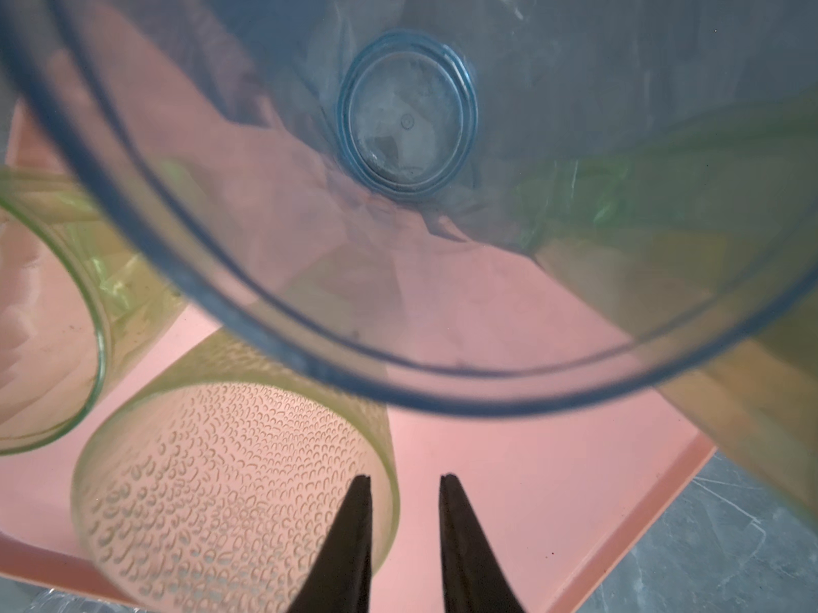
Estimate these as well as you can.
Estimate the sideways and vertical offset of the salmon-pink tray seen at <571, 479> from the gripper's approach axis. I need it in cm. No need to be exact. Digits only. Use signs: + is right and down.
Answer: [+10, +11]
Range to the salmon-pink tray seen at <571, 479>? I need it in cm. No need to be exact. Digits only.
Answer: 23
